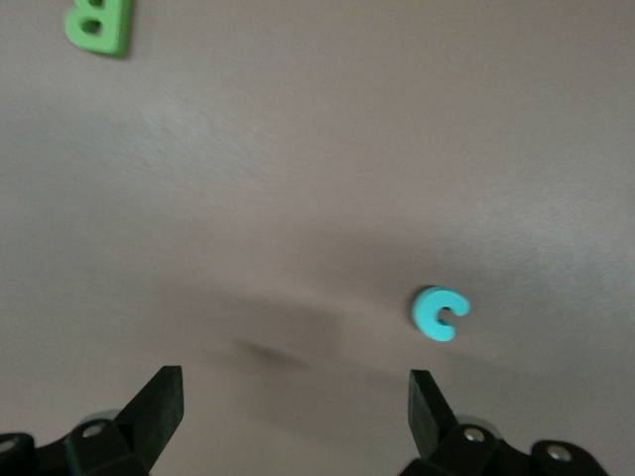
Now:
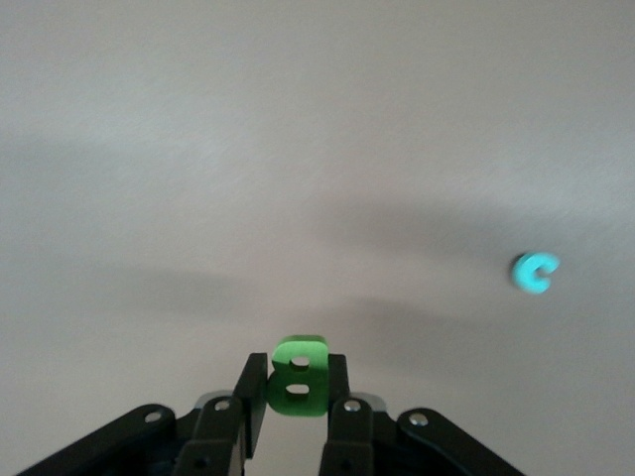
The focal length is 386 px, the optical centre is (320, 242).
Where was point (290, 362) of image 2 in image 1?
moved
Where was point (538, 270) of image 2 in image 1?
[443, 310]
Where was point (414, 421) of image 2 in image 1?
on the gripper
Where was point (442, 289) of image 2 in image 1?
[316, 315]
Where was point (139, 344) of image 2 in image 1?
out of view
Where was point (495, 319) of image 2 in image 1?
[380, 366]
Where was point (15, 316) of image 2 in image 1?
out of view
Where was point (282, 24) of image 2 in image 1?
out of view
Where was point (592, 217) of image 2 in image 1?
[518, 254]
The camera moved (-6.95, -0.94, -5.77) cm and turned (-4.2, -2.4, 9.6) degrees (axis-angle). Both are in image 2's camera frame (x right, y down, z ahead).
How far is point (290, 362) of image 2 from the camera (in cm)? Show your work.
Same point in image 1: it moved, so can't triangulate
Depth by eye ≈ 15.2 cm
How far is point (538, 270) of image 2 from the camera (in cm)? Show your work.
Same point in image 1: (443, 310)
Lens distortion: small
Corrected for the turn = (443, 310) rotated by (4.2, 2.4, -9.6) degrees = (467, 259)
Disparity in x = 467 - 538 = -71 px
Pixels from centre = 467 - 320 = 147 px
Depth = (focal length * move right - pixels from centre * move ahead) / disparity = (386 * (-6.95) - 147 * (-5.77)) / (-71) = (-2682.7 - (-848.19)) / (-71) = -1834.51 / (-71) = 25.8 cm
